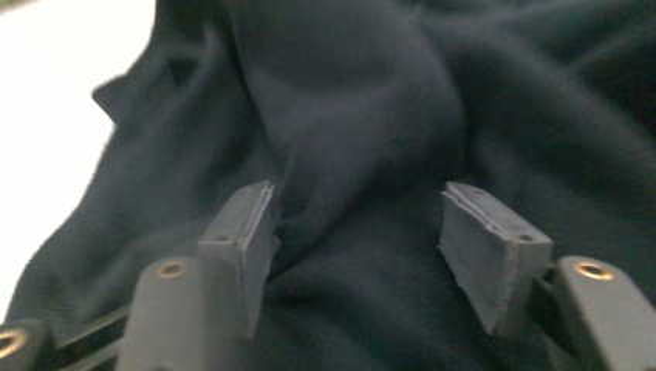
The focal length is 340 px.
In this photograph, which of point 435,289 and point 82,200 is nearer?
point 435,289

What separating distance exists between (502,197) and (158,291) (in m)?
0.12

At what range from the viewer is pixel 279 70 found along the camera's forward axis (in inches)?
6.39

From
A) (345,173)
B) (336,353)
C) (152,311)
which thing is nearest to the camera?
(152,311)

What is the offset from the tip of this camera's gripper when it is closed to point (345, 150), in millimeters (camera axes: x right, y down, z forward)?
(-2, -19, 13)

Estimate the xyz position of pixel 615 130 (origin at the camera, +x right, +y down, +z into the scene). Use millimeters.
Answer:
(99, -19, 115)

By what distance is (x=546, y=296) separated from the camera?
2.68 inches

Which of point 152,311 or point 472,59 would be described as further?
point 472,59

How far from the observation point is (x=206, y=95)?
16.6cm

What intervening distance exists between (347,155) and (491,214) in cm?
5.5

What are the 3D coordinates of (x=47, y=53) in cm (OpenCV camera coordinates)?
(-17.1, -8.1, 20.4)

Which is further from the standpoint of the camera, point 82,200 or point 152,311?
point 82,200

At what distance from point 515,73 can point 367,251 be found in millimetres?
96

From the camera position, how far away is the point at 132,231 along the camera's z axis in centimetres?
13.5

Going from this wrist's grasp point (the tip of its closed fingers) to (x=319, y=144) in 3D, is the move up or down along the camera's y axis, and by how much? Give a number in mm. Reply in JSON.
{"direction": "up", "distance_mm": 22}

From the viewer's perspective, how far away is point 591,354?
51 mm

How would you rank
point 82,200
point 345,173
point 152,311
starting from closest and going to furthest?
1. point 152,311
2. point 345,173
3. point 82,200

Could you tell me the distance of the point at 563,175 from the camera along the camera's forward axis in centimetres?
12.2

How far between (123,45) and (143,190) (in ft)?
0.37

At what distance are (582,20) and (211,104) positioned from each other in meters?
0.17

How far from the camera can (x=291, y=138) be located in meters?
0.14

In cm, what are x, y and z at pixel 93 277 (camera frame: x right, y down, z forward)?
(-8.7, 3.5, 12.4)

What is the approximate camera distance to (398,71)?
0.14 metres

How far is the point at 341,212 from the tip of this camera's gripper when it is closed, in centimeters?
1.1

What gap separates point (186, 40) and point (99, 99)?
54 mm

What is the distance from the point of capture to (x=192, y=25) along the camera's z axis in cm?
18.0

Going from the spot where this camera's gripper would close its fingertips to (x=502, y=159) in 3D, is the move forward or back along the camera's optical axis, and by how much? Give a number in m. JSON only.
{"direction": "forward", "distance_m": 0.026}
